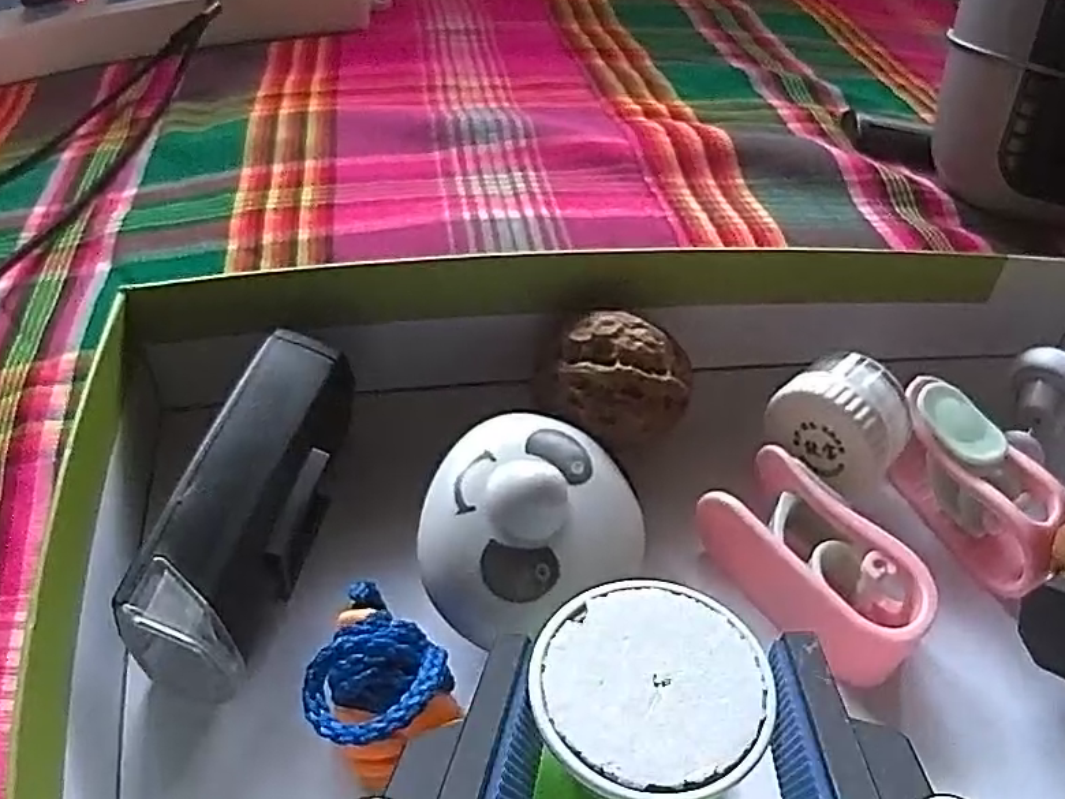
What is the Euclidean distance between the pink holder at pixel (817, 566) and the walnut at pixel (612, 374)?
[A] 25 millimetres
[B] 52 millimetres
[B] 52 millimetres
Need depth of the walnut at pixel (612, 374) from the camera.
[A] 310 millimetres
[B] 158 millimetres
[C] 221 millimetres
[B] 158 millimetres
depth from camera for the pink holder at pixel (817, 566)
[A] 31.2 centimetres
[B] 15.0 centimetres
[B] 15.0 centimetres
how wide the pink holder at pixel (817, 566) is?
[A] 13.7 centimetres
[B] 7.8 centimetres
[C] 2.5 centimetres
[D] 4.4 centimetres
[C] 2.5 centimetres
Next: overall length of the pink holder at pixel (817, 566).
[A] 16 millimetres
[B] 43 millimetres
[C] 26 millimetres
[B] 43 millimetres
